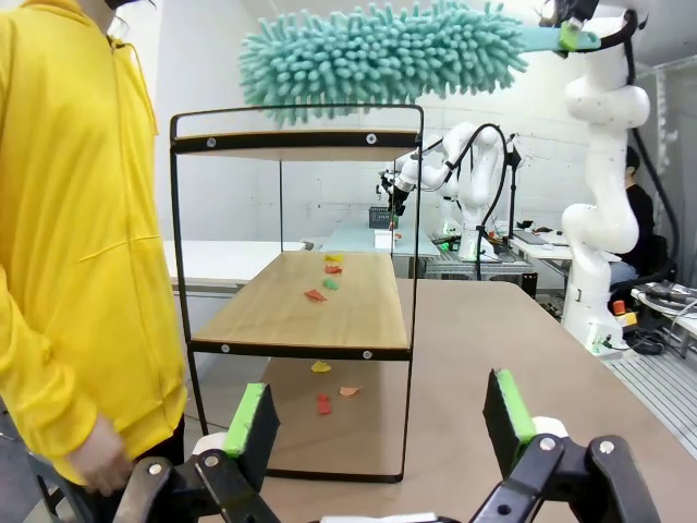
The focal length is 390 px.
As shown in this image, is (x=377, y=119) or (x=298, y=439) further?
(x=377, y=119)

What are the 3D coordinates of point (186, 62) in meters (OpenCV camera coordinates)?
(-0.973, -1.255, 1.870)

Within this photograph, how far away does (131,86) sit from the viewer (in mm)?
421

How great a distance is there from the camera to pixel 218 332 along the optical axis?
0.353 meters

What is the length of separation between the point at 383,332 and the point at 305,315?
0.088 m

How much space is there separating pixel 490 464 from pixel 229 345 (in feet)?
1.017

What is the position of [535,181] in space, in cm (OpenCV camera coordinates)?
(172.9, -96.7, 345.1)

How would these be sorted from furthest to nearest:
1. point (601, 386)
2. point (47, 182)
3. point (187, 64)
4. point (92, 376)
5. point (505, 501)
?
point (187, 64) → point (601, 386) → point (92, 376) → point (47, 182) → point (505, 501)

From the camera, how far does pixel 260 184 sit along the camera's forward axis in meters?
3.335

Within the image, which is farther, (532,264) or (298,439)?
(532,264)

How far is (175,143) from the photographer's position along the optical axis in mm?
291

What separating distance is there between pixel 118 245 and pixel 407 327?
0.558 meters

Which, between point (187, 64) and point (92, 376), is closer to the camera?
point (92, 376)

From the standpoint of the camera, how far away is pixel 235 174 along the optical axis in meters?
2.824

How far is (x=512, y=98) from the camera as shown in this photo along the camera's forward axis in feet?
10.754

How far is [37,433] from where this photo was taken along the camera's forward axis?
277 mm

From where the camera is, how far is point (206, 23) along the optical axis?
2.025 metres

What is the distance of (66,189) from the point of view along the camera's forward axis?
0.324 meters

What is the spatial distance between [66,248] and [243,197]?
2.816 m

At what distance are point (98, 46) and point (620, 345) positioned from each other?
1.265 meters

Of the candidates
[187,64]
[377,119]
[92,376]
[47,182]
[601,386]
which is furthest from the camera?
[377,119]

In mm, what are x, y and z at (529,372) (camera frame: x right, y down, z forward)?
(287, 150, 597)

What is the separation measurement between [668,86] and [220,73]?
12.733ft
